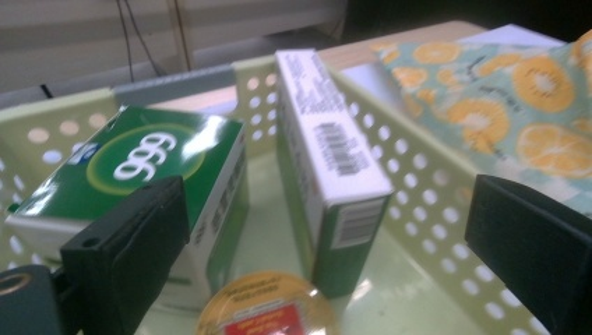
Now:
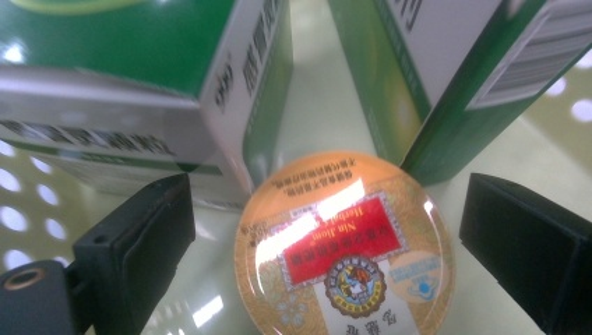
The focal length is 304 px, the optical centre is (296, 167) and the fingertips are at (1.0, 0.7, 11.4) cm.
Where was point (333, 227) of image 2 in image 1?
[262, 325]
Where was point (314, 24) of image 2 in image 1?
[267, 178]
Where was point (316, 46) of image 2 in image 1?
[267, 192]
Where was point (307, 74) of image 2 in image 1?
[259, 213]
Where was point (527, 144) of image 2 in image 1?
[404, 268]
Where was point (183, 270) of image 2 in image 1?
out of view
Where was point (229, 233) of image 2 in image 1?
[189, 333]
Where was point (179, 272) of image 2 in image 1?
out of view
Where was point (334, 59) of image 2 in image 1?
[279, 202]
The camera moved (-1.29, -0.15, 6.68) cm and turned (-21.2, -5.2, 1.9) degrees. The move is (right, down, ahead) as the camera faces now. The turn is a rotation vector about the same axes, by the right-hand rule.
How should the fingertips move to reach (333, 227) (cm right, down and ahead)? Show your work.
In image 1: (262, 325)
Lens distortion: small
Without the rotation = (262, 325) rotated by (21.2, 5.2, -1.9) degrees = (295, 200)
Disparity in x = 295 - 333 = -38 px
Pixels from centre = 295 - 296 = -1 px
Depth = (focal length · move right - pixels from centre · move ahead) / disparity = (304 · (-1.29) - (-1) · 6.68) / (-38) = (-392.16 - (-6.68)) / (-38) = -385.48 / (-38) = 10.1 cm
Right of the camera = (x - centre x) · depth / focal length = (333 - 296) · 10.1 / 304 = 1.2 cm
Down from the camera = (y - centre y) · depth / focal length = (227 - 167) · 10.1 / 304 = 2.0 cm
From the fingertips = (right, down, depth) - fingertips = (1.2, 2.0, 10.1) - (1.0, 0.7, 11.4) = (0.2, 1.3, -1.3) cm
Would the fingertips close on that exact spot? yes
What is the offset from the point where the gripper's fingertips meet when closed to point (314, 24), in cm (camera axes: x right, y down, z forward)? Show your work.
In image 1: (267, 178)
Lens distortion: small
Without the rotation = (267, 178) rotated by (21.2, 5.2, -1.9) degrees = (293, 62)
Disparity in y = 62 - 24 = 38 px
Pixels from centre = 62 - 167 = -105 px
Depth = (focal length · move down - pixels from centre · move ahead) / disparity = (304 · (-0.15) - (-105) · 6.68) / 38 = (-45.6 - (-701.4)) / 38 = 655.8 / 38 = 17.3 cm
Right of the camera = (x - centre x) · depth / focal length = (314 - 296) · 17.3 / 304 = 1.0 cm
Down from the camera = (y - centre y) · depth / focal length = (24 - 167) · 17.3 / 304 = -8.1 cm
From the fingertips = (right, down, depth) - fingertips = (1.0, -8.1, 17.3) - (1.0, 0.7, 11.4) = (0.0, -8.8, 5.9) cm
Would the fingertips close on that exact spot? no
